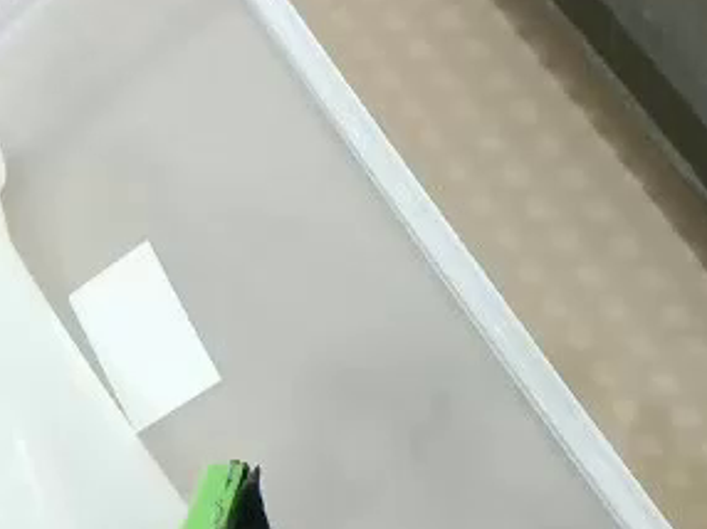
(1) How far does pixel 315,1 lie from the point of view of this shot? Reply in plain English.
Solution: Pixel 315,1 has a depth from the camera of 27.1 cm.
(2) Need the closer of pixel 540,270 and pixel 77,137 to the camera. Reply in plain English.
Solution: Weighing pixel 540,270 against pixel 77,137 for camera distance, the nearer is pixel 540,270.
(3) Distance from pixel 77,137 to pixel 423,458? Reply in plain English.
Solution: Going straight from pixel 423,458 to pixel 77,137 covers 15.4 cm.
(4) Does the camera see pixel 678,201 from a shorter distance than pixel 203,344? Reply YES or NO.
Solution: YES
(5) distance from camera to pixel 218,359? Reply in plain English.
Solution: Seen from the camera, pixel 218,359 lies at a depth of 27.3 cm.
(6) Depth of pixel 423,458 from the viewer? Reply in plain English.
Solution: Seen from the camera, pixel 423,458 lies at a depth of 25.5 cm.
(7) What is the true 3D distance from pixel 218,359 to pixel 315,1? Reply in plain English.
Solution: In the real scene, pixel 218,359 and pixel 315,1 are separated by 11.4 cm, point to point.
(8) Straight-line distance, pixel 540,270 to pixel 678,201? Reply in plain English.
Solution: From pixel 540,270 to pixel 678,201 it is 4.4 cm.
